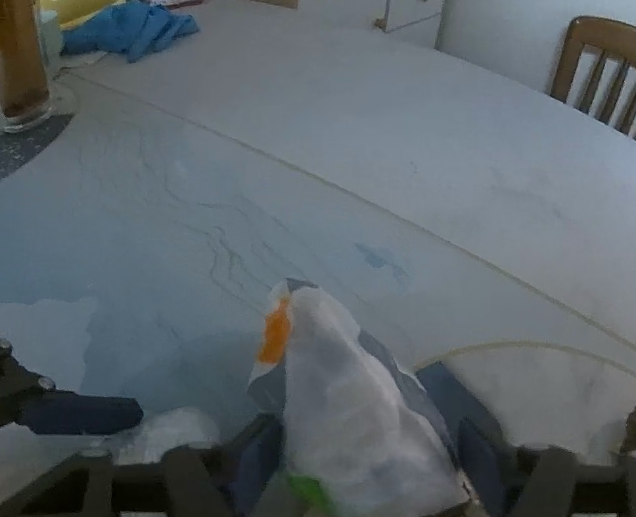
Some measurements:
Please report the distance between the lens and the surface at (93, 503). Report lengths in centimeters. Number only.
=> 6.8
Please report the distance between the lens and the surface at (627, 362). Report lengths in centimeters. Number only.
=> 24.6
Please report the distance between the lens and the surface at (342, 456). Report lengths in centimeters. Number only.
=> 11.8
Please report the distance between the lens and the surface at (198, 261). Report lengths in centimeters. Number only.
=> 28.9
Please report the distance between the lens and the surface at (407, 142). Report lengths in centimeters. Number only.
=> 39.6
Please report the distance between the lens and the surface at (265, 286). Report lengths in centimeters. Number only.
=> 27.7
